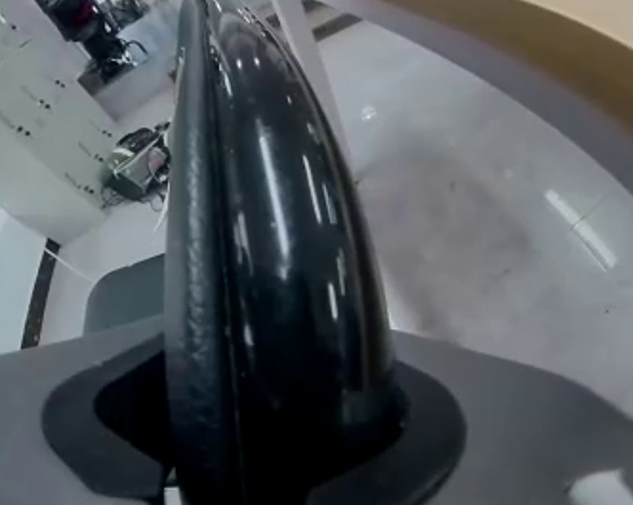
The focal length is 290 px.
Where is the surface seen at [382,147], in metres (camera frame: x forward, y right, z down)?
(1.079, 0.265, -0.391)

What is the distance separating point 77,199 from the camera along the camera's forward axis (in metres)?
1.147

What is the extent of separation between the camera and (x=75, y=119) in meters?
1.194

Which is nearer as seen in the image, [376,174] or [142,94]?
[376,174]

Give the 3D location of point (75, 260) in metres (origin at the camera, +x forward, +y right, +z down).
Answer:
(1.256, -1.263, 0.119)

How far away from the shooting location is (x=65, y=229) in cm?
125.5

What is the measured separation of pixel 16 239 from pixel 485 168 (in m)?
2.170

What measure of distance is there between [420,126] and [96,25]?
8.442 ft

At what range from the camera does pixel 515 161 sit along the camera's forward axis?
905mm

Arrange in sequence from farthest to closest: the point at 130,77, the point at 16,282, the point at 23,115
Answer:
the point at 130,77, the point at 16,282, the point at 23,115

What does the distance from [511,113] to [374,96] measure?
1.910 feet

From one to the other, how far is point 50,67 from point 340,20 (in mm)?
1876

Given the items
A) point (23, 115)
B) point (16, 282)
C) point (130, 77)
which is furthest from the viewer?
point (130, 77)

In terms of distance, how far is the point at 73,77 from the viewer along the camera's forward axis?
1.215 metres

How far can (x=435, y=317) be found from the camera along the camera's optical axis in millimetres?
821

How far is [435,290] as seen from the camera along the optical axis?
847 millimetres

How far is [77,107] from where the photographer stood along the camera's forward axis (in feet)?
4.023

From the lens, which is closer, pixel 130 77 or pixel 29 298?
pixel 29 298

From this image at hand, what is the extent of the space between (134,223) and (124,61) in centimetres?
181.5

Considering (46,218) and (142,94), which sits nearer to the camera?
(46,218)

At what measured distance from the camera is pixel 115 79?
1711 mm

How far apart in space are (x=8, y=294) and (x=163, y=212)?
908 millimetres

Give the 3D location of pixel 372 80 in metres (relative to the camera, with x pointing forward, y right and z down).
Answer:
(1.241, 0.303, -0.799)
